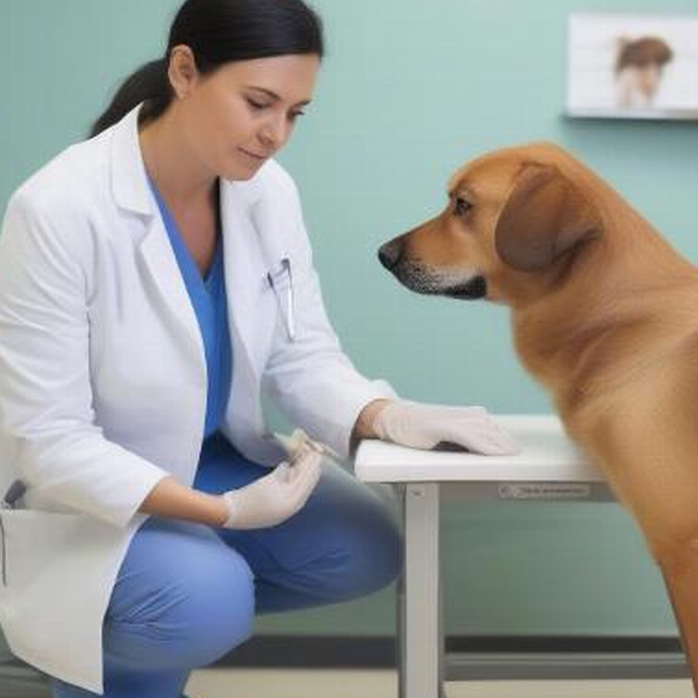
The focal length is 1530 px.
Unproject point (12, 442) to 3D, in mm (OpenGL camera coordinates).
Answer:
(-481, -134, -2213)

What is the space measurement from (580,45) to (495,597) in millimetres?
1065

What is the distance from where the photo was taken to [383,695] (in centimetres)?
283

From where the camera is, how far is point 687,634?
1933 millimetres

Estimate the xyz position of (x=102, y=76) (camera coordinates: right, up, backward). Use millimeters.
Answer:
(-459, 508, -2917)

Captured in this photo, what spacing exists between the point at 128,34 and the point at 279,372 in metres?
0.84

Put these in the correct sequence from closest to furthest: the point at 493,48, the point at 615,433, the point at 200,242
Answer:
the point at 615,433
the point at 200,242
the point at 493,48

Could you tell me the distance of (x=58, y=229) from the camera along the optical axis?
6.84 feet

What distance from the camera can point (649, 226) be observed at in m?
2.07

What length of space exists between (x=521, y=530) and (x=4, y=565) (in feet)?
3.74

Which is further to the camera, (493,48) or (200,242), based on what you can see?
(493,48)

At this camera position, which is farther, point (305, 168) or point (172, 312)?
point (305, 168)

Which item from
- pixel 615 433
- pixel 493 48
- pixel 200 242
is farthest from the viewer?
pixel 493 48

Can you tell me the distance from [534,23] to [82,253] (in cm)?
116

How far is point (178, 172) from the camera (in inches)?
86.7

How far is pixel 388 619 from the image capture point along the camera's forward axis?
9.82 feet

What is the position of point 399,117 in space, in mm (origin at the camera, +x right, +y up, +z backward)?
(96, 437, -2920)

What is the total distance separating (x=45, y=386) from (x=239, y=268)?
0.35m

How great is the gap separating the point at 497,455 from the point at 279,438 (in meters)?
0.52

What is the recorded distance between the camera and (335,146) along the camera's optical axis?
2.93 metres

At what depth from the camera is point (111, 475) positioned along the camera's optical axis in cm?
204

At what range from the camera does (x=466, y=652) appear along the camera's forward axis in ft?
9.72

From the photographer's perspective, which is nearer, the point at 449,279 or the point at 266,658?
the point at 449,279
